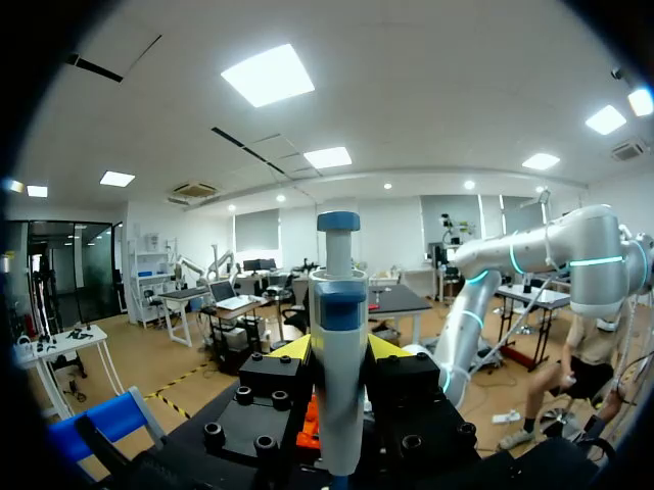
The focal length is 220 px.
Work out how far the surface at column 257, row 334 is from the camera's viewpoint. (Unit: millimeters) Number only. 2522
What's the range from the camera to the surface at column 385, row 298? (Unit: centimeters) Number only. 210.1
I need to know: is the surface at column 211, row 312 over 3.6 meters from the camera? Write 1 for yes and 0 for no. 0
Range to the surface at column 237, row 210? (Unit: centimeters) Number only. 532.3
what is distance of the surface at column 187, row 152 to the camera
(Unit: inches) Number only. 82.4
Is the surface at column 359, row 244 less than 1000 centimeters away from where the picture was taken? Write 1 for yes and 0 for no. 1
